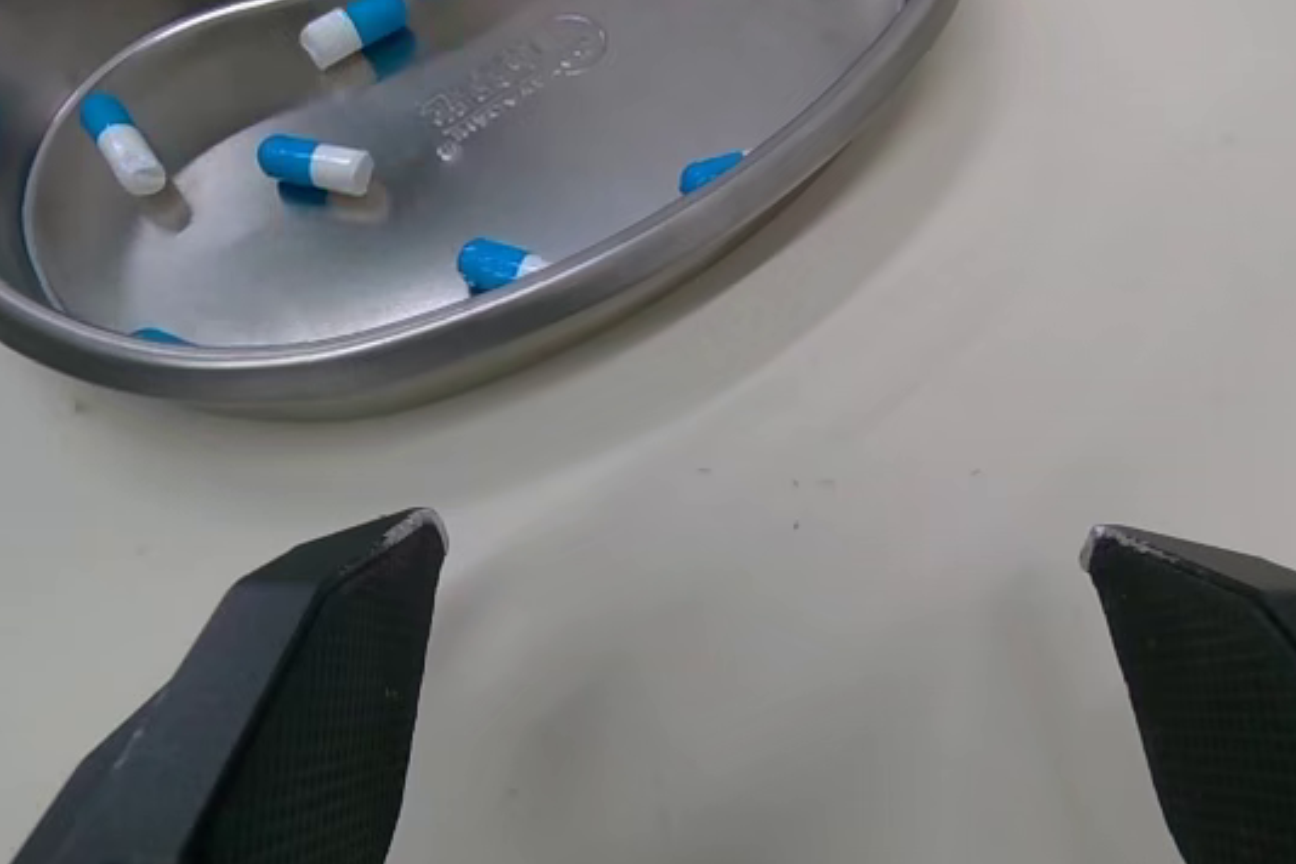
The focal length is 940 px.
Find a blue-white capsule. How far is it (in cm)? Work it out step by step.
Pixel: (294, 161)
Edge pixels: (257, 154), (372, 174)
Size in pixels = sqrt((372 - 257)**2 + (174 - 154)**2) = 117 px
True size ~ 2.0 cm
Distance = focal length * true size / size in pixels = 940 * 2.0 / 117 = 16.1 cm
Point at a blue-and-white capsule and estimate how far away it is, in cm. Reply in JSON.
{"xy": [105, 120], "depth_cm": 15.8}
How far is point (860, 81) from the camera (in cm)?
14.1
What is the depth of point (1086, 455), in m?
0.14
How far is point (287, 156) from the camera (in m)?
0.16
